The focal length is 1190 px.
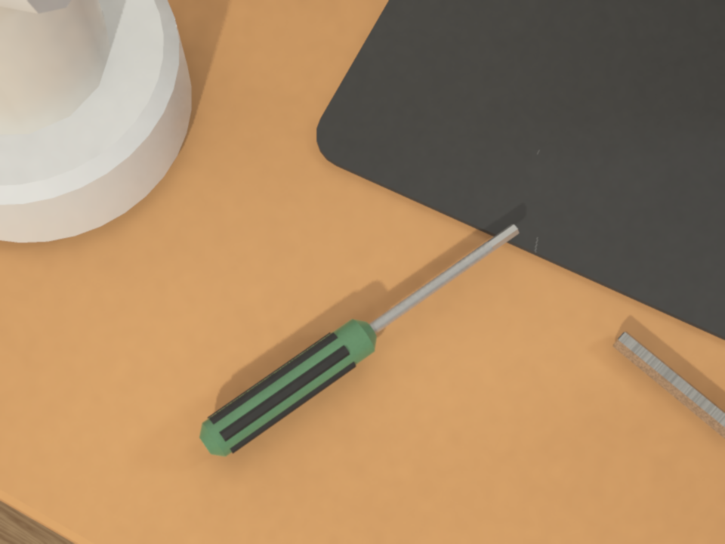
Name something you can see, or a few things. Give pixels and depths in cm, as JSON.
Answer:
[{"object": "screwdriver", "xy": [319, 366], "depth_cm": 33.4}]

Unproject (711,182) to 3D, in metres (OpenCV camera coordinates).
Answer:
(0.107, -0.028, 0.368)

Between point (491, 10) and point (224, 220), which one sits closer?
point (224, 220)

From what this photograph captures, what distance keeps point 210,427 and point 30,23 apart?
117 mm

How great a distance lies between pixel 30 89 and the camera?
1.051 feet

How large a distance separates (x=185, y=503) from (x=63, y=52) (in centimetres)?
12.8

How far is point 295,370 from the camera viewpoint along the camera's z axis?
1.096 feet

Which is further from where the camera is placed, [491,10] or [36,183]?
[491,10]

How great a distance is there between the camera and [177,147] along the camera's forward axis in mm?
368

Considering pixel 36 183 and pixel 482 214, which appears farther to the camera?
pixel 482 214

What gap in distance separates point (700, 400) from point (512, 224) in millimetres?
74

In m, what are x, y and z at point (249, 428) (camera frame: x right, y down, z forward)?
(-0.031, 0.043, 0.330)

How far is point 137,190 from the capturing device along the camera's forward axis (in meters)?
0.36

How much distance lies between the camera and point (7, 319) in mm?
355

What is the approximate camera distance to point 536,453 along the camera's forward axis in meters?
0.34

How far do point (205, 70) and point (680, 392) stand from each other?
17.9 cm

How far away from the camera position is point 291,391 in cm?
33.2

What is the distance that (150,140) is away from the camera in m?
0.34
